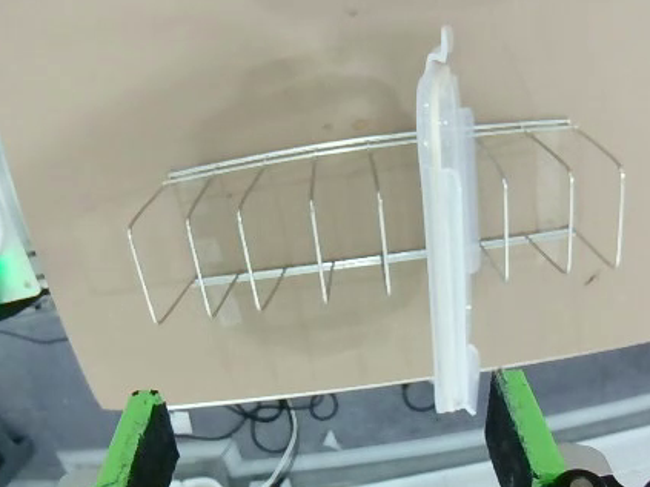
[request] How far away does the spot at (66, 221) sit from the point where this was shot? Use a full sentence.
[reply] The spot at (66, 221) lies at roughly 42 centimeters from the camera.
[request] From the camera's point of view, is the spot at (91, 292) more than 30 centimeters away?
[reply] Yes
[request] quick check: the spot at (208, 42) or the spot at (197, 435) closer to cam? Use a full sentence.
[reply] Depth-wise, of the spot at (208, 42) and the spot at (197, 435), the nearer is the spot at (208, 42).
